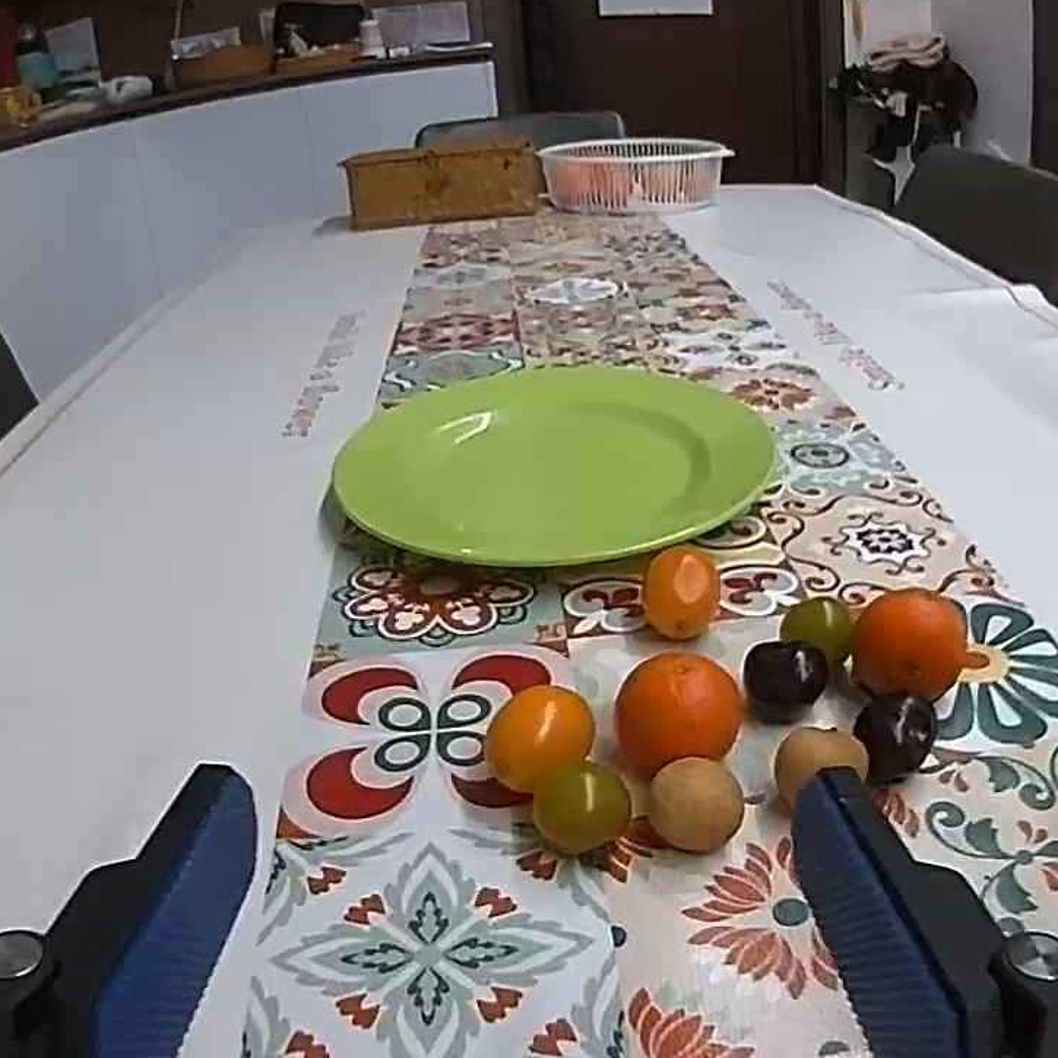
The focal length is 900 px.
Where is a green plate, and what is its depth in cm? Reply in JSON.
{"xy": [537, 463], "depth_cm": 46.6}
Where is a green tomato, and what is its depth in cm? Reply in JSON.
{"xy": [577, 800], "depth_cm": 24.4}
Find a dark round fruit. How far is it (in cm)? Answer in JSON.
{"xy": [789, 674], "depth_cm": 28.5}
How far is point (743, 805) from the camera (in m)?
0.24
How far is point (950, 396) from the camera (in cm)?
52.6
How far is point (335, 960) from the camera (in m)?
0.22
